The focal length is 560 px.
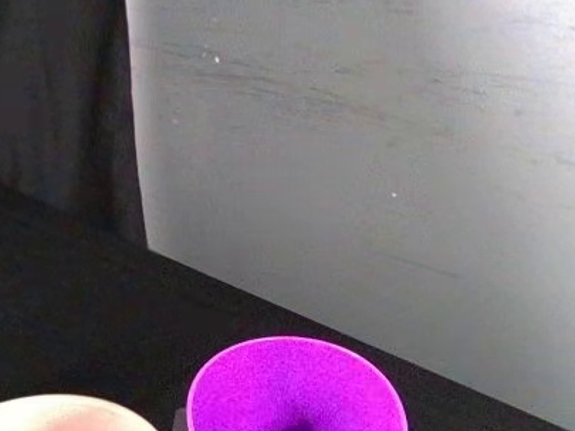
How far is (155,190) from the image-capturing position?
1.020 m

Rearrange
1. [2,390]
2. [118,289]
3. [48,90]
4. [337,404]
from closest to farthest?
[337,404]
[2,390]
[118,289]
[48,90]

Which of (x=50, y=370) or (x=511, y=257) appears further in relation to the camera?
(x=511, y=257)

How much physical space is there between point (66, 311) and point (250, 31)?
501 millimetres

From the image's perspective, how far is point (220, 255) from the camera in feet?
3.199

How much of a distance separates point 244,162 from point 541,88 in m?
0.432

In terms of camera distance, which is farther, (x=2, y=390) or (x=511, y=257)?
(x=511, y=257)

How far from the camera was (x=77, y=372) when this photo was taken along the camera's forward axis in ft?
1.424

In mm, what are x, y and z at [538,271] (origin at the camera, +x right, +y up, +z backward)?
(304, -68, -697)

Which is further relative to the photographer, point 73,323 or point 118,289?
point 118,289

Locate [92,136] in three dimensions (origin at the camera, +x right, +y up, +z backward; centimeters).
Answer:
(-31.8, 12.9, -89.4)

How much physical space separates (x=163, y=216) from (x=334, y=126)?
400mm

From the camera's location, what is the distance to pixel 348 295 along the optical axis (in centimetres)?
85.4

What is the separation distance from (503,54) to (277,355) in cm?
59.6

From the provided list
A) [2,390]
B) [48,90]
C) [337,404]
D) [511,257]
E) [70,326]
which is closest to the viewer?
[337,404]

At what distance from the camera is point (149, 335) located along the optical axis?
1.591 ft

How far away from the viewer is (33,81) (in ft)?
2.843

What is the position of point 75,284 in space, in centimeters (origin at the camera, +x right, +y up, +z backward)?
(-21.3, -6.9, -54.8)

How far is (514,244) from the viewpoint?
2.305 ft

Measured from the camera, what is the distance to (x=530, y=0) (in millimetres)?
624

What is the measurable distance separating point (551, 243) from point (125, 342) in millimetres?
502

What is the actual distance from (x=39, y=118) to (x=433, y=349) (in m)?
0.710

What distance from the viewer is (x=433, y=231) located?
75.3 cm
